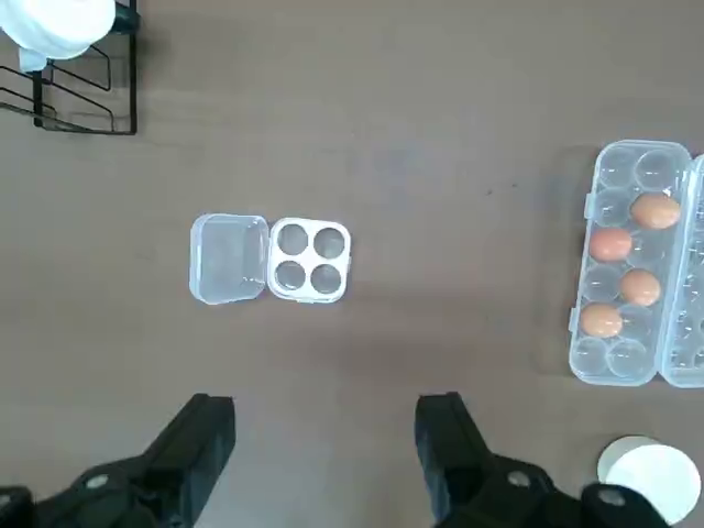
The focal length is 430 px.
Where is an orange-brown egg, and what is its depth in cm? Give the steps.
Position in the image: (641, 290)
Edge pixels: (640, 270), (640, 305)
Size in pixels = 305 - 270 = 35 px
True size ≈ 4.4 cm
Distance = focal length × true size / size in pixels = 430 × 4.4 / 35 = 54.1 cm
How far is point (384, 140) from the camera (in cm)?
54.7
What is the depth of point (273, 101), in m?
0.546
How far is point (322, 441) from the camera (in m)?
0.608
